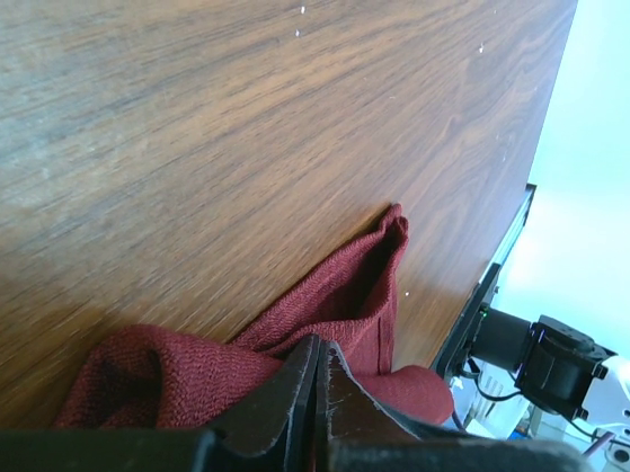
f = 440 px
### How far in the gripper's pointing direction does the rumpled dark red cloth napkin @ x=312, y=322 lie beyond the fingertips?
Around 1.2 centimetres forward.

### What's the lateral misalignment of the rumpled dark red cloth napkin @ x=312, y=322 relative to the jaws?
0.3 centimetres to the left.

